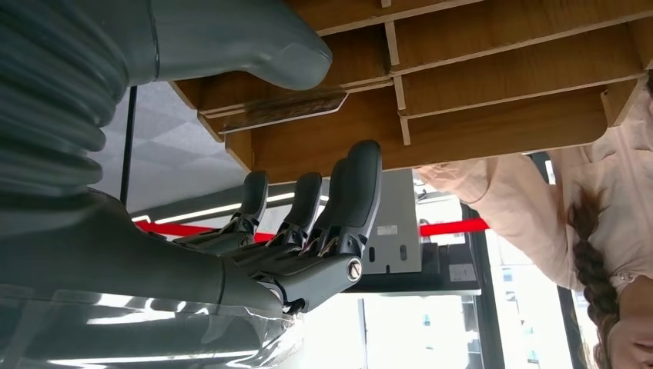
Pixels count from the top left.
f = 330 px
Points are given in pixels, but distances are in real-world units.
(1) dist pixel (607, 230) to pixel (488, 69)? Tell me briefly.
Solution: Looks like 0.633 metres.
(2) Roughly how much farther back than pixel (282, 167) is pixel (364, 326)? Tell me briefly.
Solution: Depth difference is 3.680 metres.
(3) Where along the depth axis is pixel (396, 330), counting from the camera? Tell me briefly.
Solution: It's roughly 3.738 metres from the lens.
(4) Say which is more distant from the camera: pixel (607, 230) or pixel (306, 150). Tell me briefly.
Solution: Pixel (607, 230).
